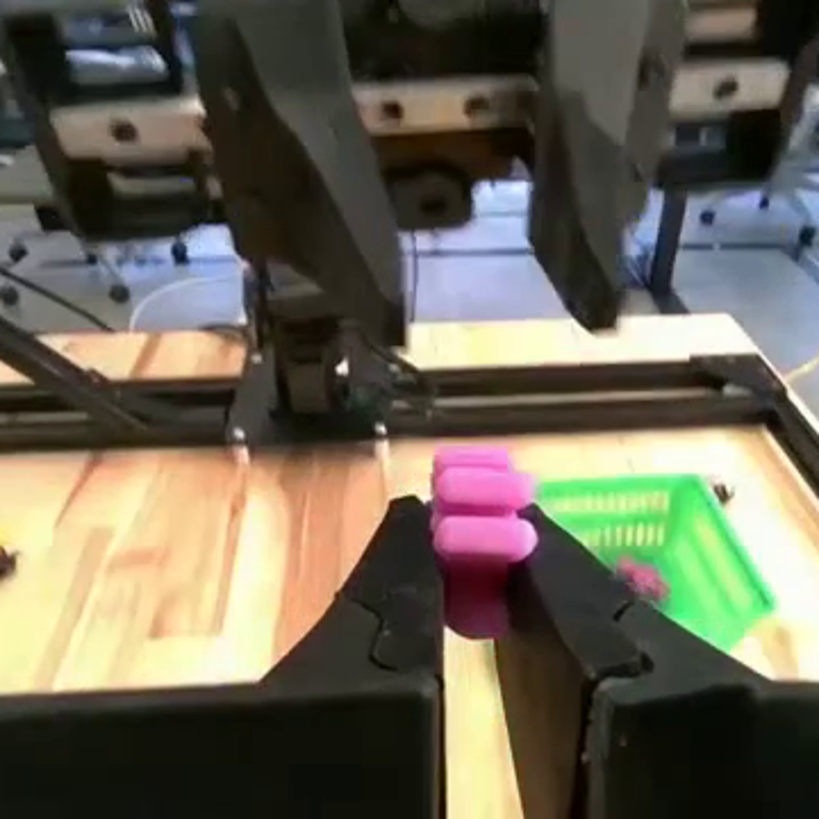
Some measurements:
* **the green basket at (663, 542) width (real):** 7 centimeters
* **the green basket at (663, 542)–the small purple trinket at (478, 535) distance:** 42 centimeters
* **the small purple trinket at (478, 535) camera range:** 9 centimeters
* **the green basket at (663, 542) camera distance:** 48 centimeters
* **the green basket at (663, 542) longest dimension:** 13 centimeters
